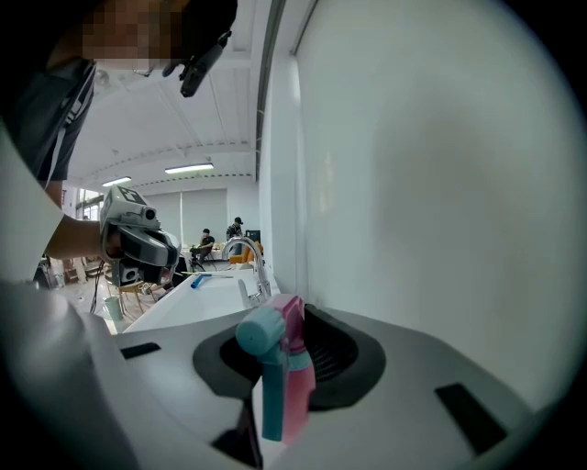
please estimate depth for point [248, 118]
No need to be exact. 174 cm
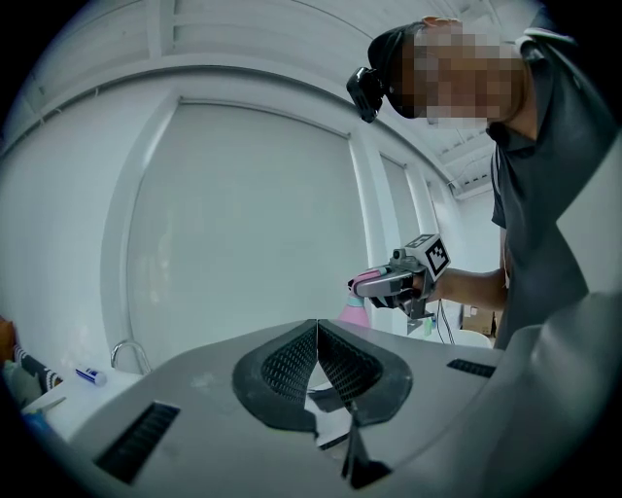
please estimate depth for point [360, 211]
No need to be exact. 114 cm
